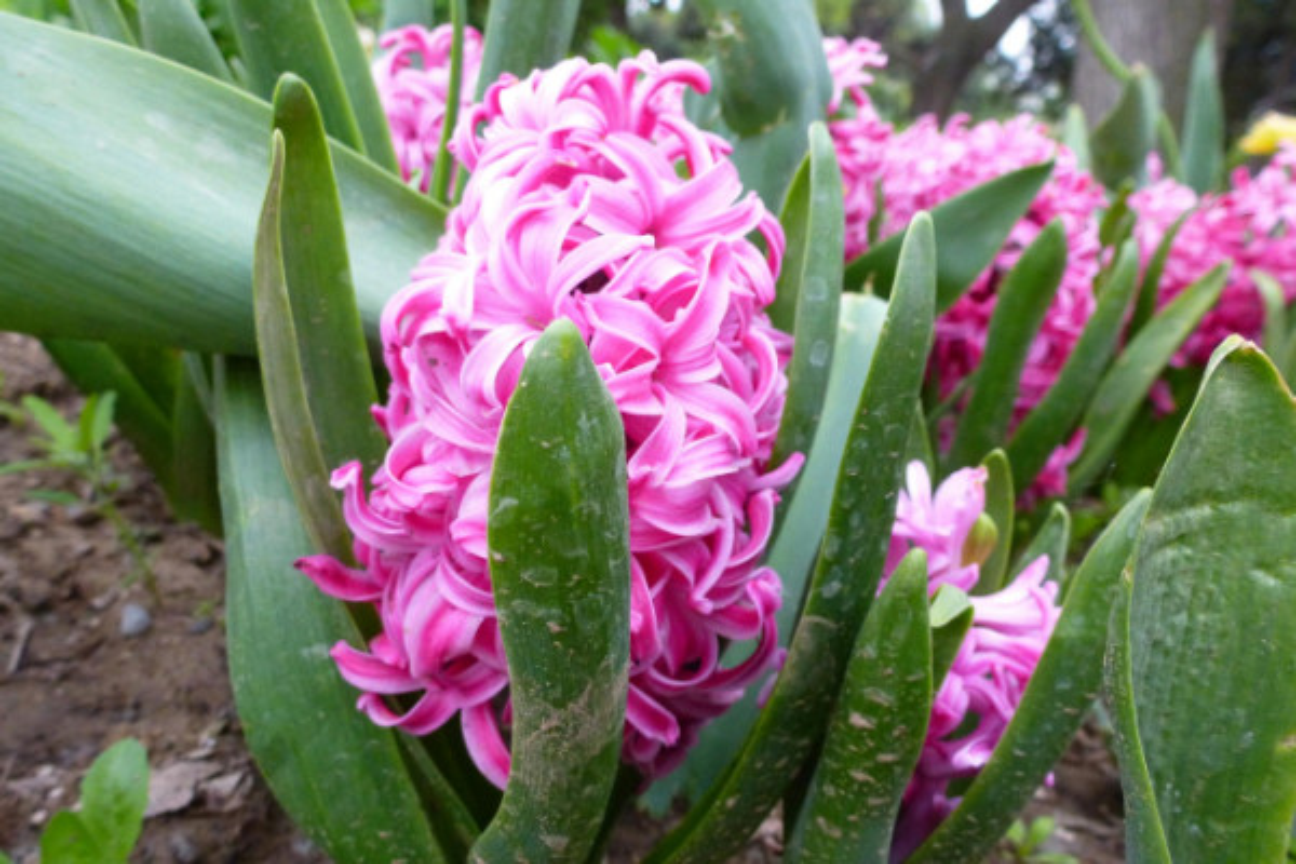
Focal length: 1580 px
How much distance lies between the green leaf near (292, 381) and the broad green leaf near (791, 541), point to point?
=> Approximately 0.123 m.
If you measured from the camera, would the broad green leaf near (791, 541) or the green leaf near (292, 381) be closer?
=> Going with the green leaf.
